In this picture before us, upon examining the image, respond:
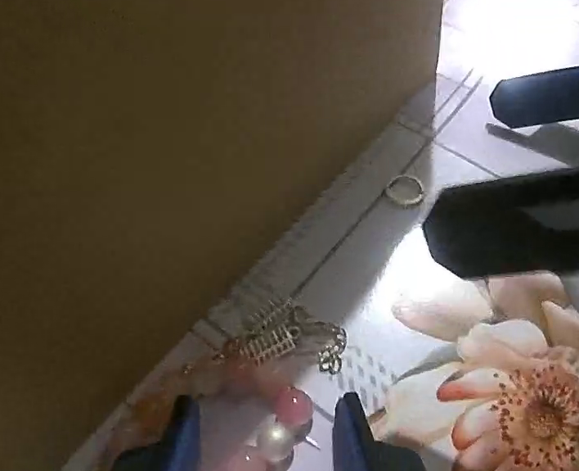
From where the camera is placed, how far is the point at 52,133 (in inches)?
2.97

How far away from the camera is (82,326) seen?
107 millimetres

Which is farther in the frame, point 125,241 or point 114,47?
point 125,241

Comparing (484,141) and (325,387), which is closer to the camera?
(325,387)

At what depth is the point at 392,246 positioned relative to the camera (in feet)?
0.51

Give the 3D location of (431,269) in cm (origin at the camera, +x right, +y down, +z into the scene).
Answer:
(4.3, 1.0, 14.9)

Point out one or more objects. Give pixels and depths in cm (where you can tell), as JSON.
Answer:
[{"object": "cardboard box", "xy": [37, 192], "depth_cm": 7.9}, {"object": "gold ring", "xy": [405, 192]}, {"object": "gold chain", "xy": [290, 335]}]

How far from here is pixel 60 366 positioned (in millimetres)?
107

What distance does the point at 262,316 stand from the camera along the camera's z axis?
0.479 feet

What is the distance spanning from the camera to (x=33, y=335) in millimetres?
95

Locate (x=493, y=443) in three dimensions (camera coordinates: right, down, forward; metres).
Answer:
(0.055, 0.054, 0.118)

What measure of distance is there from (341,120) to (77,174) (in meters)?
0.09

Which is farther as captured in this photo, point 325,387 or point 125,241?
point 325,387

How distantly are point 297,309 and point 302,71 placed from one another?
0.07 m

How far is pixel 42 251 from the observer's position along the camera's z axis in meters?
0.09

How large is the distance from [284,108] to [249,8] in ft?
0.11

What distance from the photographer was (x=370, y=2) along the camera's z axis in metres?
0.13

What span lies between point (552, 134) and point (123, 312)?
0.540 ft
